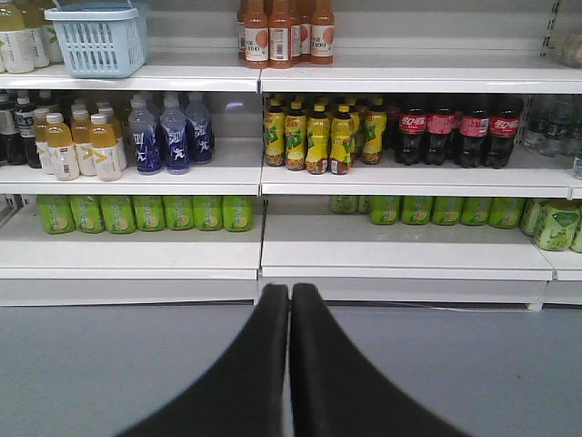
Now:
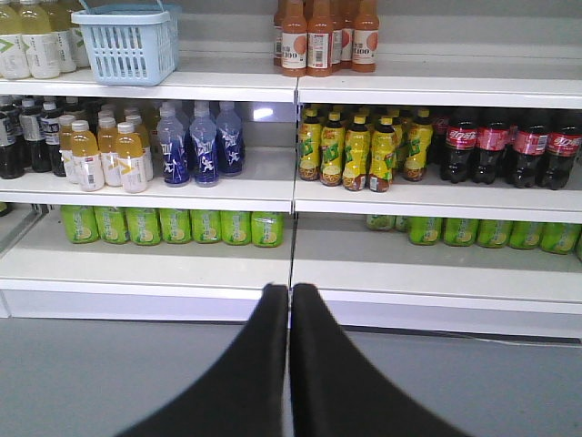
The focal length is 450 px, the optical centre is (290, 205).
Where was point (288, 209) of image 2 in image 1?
[256, 192]
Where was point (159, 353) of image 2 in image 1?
[137, 333]
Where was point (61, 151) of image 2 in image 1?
[36, 143]
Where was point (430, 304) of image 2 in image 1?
[389, 276]
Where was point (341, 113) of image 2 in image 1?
[302, 102]
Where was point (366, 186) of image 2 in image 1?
[328, 169]
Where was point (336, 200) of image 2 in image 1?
[301, 183]
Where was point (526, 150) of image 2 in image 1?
[470, 133]
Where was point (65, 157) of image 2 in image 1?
[40, 149]
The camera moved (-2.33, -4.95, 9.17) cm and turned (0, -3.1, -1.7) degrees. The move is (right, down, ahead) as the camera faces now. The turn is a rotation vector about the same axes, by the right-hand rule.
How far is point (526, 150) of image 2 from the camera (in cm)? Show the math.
In image 1: (470, 133)
Lens distortion: small
With the camera's turn undone = (470, 133) rotated by (0, 3.1, 1.7) degrees = (501, 137)
Shift in x = 501 - 526 = -25 px
Pixels from centre = 501 - 290 = 211 px
Depth = (focal length × move right - pixels from centre × move ahead) / shift = (450 × (-2.33) - 211 × 9.17) / (-25) = (-1048.5 - 1934.87) / (-25) = -2983.37 / (-25) = 119.3 cm
